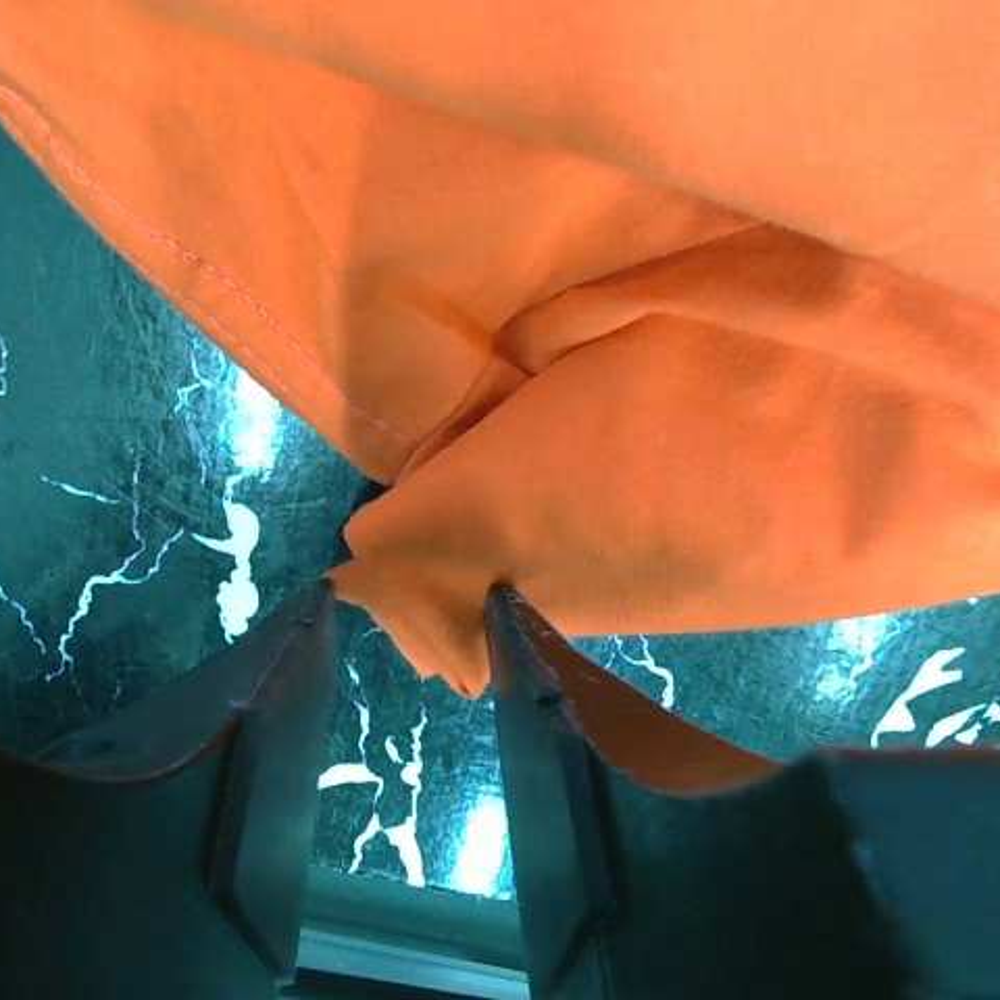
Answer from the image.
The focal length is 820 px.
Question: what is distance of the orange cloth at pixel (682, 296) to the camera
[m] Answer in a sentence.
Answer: Looking through the camera, the orange cloth is about 0.118 m away.

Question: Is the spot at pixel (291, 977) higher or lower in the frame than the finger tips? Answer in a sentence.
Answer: The spot at pixel (291, 977) is lower in the frame.

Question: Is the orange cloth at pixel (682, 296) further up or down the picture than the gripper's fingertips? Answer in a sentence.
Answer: In the picture, the orange cloth at pixel (682, 296) appears further up.

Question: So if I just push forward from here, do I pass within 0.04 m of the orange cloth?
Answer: No.

